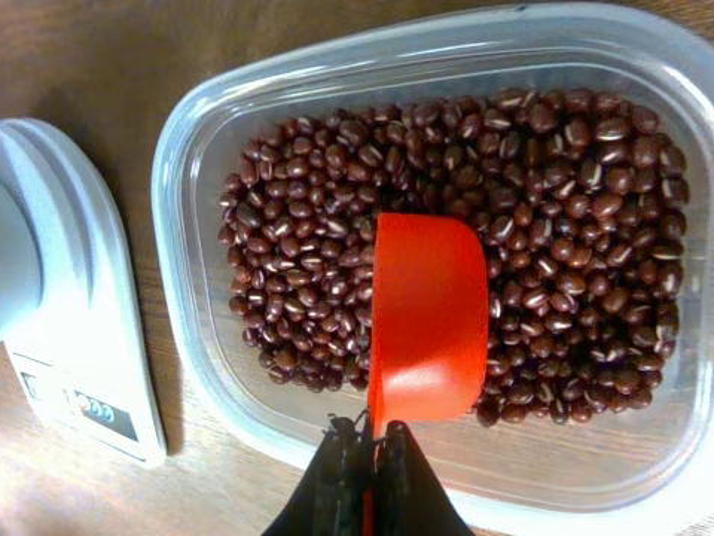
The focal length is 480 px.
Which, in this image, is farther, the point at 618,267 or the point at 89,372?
the point at 89,372

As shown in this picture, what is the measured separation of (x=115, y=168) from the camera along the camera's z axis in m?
0.291

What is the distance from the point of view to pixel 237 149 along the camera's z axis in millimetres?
154

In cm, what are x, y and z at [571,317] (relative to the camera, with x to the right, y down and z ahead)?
(6.0, 1.4, 13.1)

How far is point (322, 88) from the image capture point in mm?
122

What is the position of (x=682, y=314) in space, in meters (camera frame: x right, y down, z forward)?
(0.082, 0.012, 0.117)

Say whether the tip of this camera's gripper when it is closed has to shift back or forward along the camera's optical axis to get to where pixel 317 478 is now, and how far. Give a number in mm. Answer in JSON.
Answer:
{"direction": "back", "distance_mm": 26}

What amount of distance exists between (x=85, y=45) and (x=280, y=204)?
0.210m

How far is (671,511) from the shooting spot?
0.312 feet

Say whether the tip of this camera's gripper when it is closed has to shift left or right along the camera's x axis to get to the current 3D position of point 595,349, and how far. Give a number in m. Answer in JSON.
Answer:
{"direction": "right", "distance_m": 0.061}

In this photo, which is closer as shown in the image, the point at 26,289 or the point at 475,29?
the point at 475,29

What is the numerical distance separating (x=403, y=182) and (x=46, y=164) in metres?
0.229

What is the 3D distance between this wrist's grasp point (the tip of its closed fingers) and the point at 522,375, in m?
0.060

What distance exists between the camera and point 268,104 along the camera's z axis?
13.5 centimetres

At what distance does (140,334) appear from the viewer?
0.303m

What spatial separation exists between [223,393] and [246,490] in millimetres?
160

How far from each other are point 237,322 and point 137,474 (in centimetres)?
25.8

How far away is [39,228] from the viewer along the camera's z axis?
0.896ft

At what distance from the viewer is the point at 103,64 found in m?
0.276

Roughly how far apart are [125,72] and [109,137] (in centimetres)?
4.1

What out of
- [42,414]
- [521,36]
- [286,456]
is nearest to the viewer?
[521,36]

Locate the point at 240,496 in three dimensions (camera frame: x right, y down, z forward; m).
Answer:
(-0.071, 0.140, 0.299)

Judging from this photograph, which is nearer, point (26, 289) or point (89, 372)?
point (26, 289)

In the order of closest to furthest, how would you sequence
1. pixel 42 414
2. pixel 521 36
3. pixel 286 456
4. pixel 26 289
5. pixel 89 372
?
pixel 521 36 → pixel 286 456 → pixel 26 289 → pixel 89 372 → pixel 42 414

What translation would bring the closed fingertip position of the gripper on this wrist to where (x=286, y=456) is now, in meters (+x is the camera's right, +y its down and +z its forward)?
(-0.027, 0.026, 0.062)

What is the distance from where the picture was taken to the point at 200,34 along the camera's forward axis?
23.2 cm
